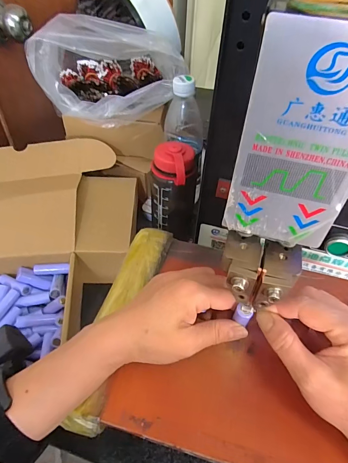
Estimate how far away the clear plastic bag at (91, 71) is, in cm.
51.7
